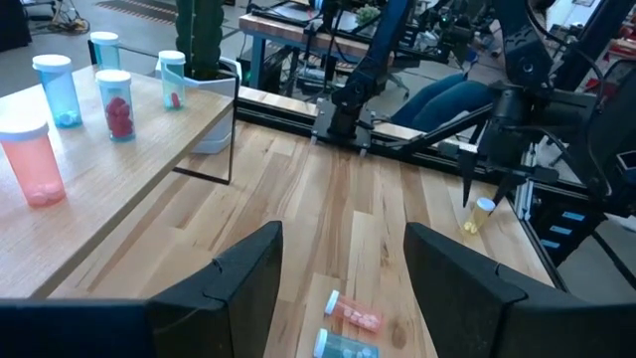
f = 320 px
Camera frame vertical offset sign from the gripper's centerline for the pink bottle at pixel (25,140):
up
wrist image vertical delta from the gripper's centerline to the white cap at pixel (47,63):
5.8 cm up
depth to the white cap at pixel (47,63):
27.4 cm
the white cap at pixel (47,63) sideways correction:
24.6 cm to the left
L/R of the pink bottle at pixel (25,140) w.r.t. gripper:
left
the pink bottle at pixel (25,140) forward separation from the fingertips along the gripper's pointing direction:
9.5 cm
